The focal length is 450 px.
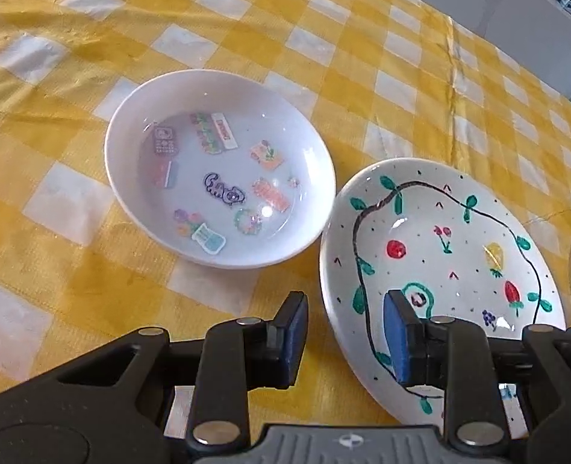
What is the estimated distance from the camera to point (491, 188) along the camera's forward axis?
0.265 metres

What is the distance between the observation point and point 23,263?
14.0 cm

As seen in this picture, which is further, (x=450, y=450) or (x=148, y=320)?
(x=148, y=320)

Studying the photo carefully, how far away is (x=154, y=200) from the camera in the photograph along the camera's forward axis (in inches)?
6.65

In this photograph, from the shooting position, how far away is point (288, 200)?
19.3 centimetres

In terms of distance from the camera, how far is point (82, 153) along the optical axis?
170 mm

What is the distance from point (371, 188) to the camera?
0.672 ft

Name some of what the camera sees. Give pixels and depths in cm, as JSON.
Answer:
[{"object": "white plate", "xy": [443, 257], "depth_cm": 21.0}, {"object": "white bowl", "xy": [220, 178], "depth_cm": 18.6}]

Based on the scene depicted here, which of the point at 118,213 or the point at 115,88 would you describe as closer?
the point at 118,213

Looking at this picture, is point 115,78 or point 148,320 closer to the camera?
point 148,320

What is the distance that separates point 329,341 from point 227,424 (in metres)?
0.110

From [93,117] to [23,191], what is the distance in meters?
0.047

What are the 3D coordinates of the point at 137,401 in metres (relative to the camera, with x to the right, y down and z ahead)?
(-0.027, 0.030, 0.072)

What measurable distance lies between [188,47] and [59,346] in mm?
164

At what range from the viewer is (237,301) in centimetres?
16.7

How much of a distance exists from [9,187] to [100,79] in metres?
0.070

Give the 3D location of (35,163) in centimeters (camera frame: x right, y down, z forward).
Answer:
(-10.1, -2.5, 15.9)

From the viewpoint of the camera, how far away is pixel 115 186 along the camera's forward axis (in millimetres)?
153
